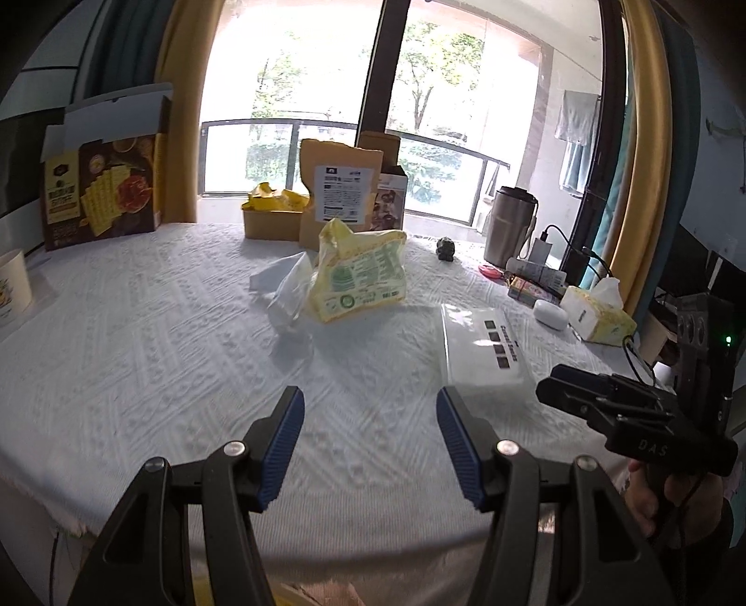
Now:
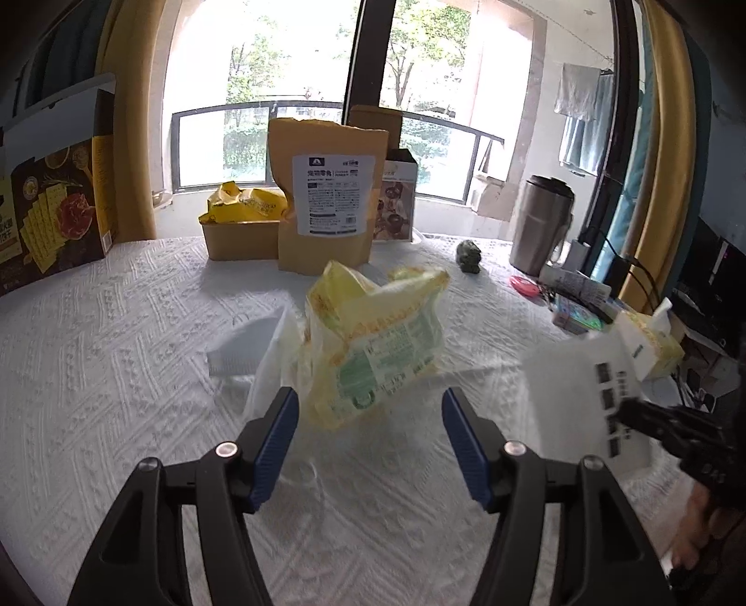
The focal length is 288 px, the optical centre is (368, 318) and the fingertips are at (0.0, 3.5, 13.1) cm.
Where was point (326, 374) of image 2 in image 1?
[325, 274]
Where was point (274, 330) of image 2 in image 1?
[296, 261]
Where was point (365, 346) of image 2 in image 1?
[350, 264]
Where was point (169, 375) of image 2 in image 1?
[218, 293]
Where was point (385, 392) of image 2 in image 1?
[361, 301]
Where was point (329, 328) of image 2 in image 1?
[330, 247]
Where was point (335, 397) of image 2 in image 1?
[329, 294]
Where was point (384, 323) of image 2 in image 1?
[361, 251]
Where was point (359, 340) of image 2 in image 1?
[347, 261]
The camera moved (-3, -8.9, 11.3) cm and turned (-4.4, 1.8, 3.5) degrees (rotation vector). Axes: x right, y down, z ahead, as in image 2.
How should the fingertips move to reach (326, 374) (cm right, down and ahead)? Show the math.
Match in image 1: (325, 274)
Lens distortion: small
Corrected for the turn = (325, 274) rotated by (4.4, -1.8, -3.5) degrees = (312, 254)
Parallax in y = 254 - 374 = -120 px
Pixels from centre = 254 - 318 = -64 px
Depth = (focal length * move down - pixels from centre * move ahead) / parallax = (288 * (-8.9) - (-64) * 11.3) / (-120) = (-2563.2 - (-723.2)) / (-120) = -1840 / (-120) = 15.3 cm
Right of the camera = (x - centre x) * depth / focal length = (326 - 368) * 15.3 / 288 = -2.2 cm
Down from the camera = (y - centre y) * depth / focal length = (374 - 318) * 15.3 / 288 = 3.0 cm
Offset = (right, down, depth) - fingertips = (-2.2, 3.0, 15.3) - (0.0, 3.5, 13.1) = (-2.2, -0.5, 2.2) cm
Between the fingers? no
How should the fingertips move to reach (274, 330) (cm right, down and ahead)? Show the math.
Match in image 1: (296, 261)
Lens distortion: small
Corrected for the turn = (296, 261) rotated by (4.4, -1.8, -3.5) degrees = (281, 242)
Parallax in y = 242 - 330 = -88 px
Pixels from centre = 242 - 318 = -76 px
Depth = (focal length * move down - pixels from centre * move ahead) / parallax = (288 * (-8.9) - (-76) * 11.3) / (-88) = (-2563.2 - (-858.8)) / (-88) = -1704.4 / (-88) = 19.4 cm
Right of the camera ≈ -6.6 cm
Down from the camera ≈ 0.9 cm
Offset = (right, down, depth) - fingertips = (-6.6, 0.9, 19.4) - (0.0, 3.5, 13.1) = (-6.6, -2.6, 6.3) cm
Between the fingers? no
